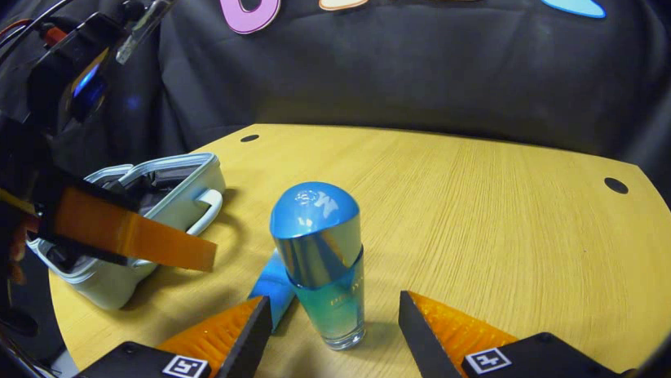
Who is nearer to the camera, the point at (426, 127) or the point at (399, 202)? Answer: The point at (399, 202)
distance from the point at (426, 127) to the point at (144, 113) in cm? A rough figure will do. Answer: 109 centimetres
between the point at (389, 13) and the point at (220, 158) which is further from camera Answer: The point at (220, 158)
